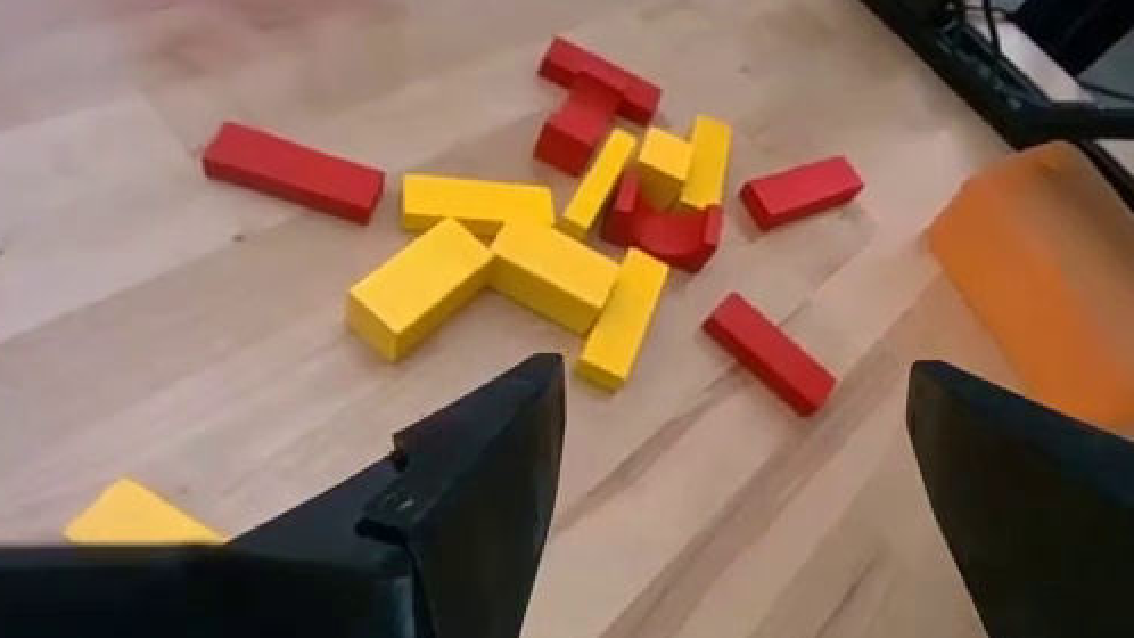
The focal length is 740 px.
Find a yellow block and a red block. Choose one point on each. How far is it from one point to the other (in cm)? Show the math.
Yellow block: pixel (411, 295), depth ≈ 32.0 cm
Red block: pixel (258, 160), depth ≈ 33.9 cm
Difference across the image ≈ 9.9 cm
Depth difference = 33.9 - 32.0 = 1.9 cm
Total distance = sqrt(difference across the image^2 + depth difference^2) = sqrt(9.9^2 + 1.9^2) = 10.1 cm
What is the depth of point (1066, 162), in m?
0.53
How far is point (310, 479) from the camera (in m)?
0.29
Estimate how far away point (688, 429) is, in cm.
37.0
